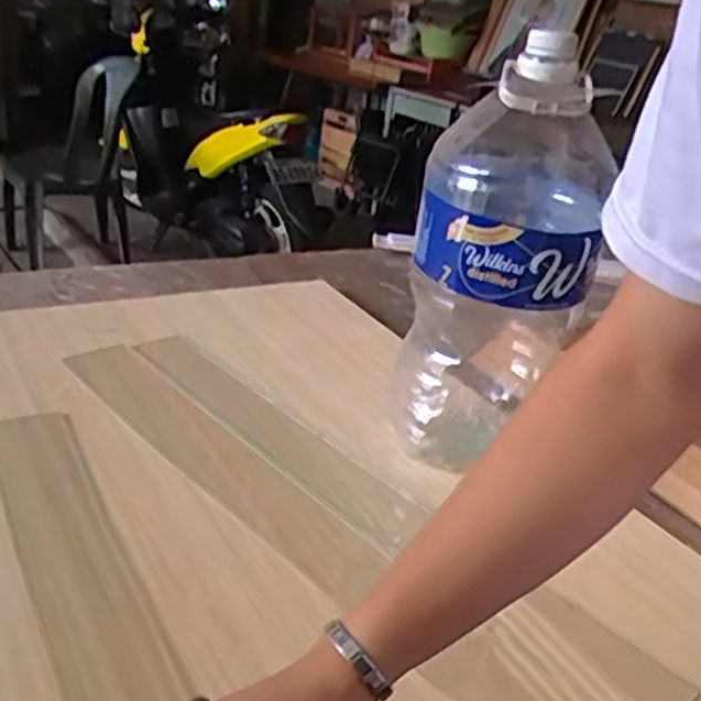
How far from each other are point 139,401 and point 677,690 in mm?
564

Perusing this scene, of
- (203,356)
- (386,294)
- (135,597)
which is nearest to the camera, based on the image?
(135,597)

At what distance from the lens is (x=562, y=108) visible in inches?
24.11

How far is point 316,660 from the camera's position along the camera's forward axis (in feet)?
1.332

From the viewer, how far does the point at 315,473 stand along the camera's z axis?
76.2 centimetres

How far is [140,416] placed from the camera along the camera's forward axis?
0.791m

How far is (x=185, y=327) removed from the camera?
3.256ft

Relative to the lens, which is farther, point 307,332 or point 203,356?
point 307,332

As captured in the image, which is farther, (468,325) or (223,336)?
(223,336)

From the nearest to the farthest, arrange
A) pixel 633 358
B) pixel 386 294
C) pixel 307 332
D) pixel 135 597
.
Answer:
pixel 633 358
pixel 135 597
pixel 307 332
pixel 386 294

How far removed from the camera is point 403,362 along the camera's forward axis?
0.801 metres

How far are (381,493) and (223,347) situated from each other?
0.291m

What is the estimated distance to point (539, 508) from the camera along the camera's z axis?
1.335 feet

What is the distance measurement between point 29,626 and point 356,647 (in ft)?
0.898

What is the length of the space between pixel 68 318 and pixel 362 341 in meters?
0.371

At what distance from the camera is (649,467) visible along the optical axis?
0.413m

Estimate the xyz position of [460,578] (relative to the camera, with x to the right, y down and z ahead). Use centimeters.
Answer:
(5.8, 12.1, 40.5)

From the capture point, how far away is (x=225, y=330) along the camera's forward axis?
1.003 meters

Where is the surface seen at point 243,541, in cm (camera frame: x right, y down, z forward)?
(-8.9, 16.0, 64.0)

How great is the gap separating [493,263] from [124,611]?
0.398 meters

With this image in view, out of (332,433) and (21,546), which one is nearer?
(21,546)

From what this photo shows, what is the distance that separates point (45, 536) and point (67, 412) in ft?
0.602

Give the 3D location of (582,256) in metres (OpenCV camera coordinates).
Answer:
(0.194, -0.078, 0.646)
